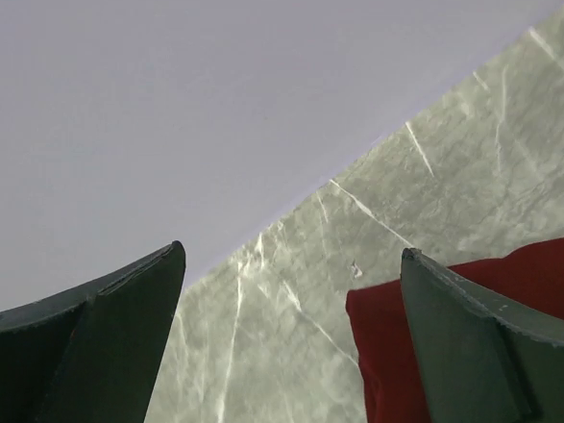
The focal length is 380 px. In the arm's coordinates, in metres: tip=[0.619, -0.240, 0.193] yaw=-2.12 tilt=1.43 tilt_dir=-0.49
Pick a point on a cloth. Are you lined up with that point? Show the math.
Cloth: pixel (562, 276)
Going straight down, the gripper lands at: (370, 336)
Offset right in the image ~ 0.130 m
Offset up in the image ~ 0.030 m
Image right, in the arm's axes = (cos(yaw), sin(yaw)) = (cos(-2.12), sin(-2.12)) = (-0.522, -0.853)
Image up, in the arm's axes = (-sin(yaw), cos(yaw)) = (0.853, -0.522)
Move = offset right * image right + offset up * image up = 0.130 * (-0.522, -0.853) + 0.030 * (0.853, -0.522) = (-0.042, -0.127) m
Goal = tip + move = (0.619, -0.240) + (-0.042, -0.127) = (0.577, -0.367) m
Length of the move = sqrt((-0.042)**2 + (-0.127)**2) = 0.134 m
Lined up (within 0.02 m)? 0.134 >= 0.02, so no
